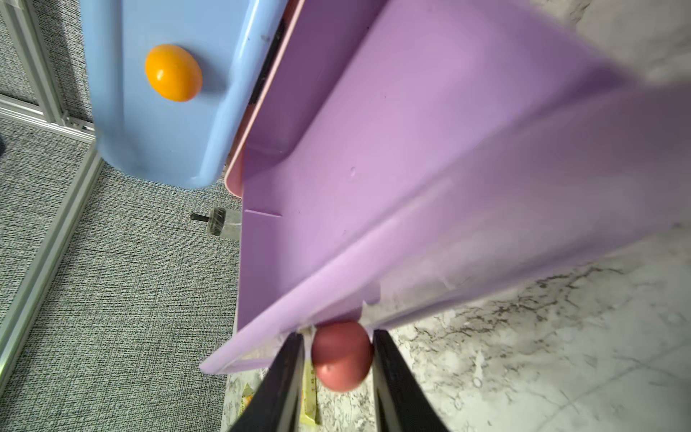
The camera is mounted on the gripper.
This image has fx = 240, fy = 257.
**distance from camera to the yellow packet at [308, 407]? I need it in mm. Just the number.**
268

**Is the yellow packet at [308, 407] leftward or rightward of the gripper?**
left

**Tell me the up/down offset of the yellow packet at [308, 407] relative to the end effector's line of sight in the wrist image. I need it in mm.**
215 down

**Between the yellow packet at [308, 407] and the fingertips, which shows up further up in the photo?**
the fingertips

